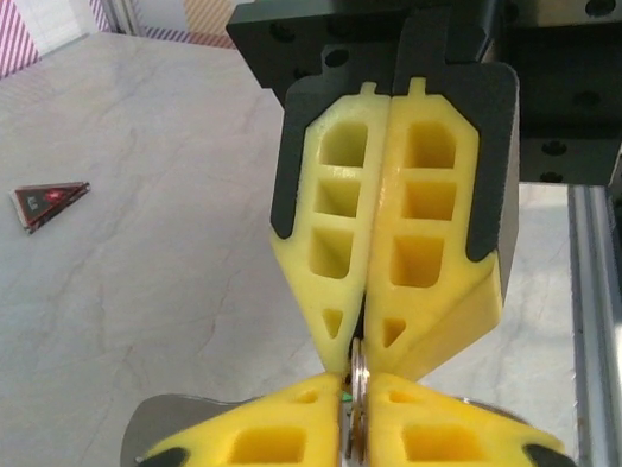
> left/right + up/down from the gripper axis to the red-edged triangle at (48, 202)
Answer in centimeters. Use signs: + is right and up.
[-26.5, -9.0]
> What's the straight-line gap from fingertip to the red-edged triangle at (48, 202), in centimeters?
41.4
